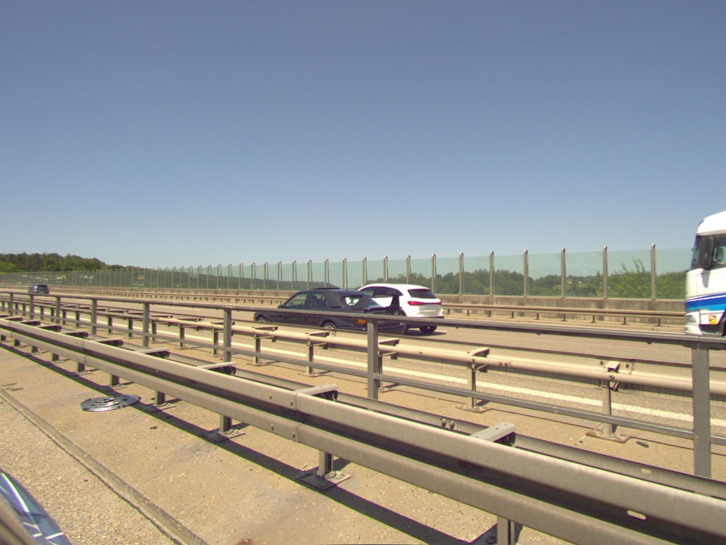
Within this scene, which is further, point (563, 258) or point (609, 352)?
point (563, 258)

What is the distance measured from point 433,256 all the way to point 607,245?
1002 centimetres

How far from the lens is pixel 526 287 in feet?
78.9

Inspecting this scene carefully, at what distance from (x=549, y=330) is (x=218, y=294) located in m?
42.1

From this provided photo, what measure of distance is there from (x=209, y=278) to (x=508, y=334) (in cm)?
4371

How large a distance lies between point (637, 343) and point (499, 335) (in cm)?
717

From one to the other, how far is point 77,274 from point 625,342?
85.4 meters

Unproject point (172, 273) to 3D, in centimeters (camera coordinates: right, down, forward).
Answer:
(-2190, 13, 5279)

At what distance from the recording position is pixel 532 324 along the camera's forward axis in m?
7.26

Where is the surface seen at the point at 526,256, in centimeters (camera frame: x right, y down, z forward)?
(883, -84, 2416)

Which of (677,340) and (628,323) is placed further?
(677,340)

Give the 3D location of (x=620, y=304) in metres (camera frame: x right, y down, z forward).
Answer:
(12.09, 1.46, 20.88)

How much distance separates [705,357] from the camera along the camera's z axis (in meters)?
9.58

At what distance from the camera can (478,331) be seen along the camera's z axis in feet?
25.4

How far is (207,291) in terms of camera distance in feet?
155

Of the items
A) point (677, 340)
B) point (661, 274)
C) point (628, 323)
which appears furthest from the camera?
point (661, 274)

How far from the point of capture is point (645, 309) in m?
19.1

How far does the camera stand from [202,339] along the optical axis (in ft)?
39.6

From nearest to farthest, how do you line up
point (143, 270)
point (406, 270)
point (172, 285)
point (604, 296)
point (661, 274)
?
point (661, 274)
point (604, 296)
point (406, 270)
point (172, 285)
point (143, 270)

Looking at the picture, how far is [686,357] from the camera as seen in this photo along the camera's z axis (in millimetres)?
9550

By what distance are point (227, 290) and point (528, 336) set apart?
40.5m

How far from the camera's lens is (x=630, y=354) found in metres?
9.89

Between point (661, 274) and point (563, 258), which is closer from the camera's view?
point (661, 274)
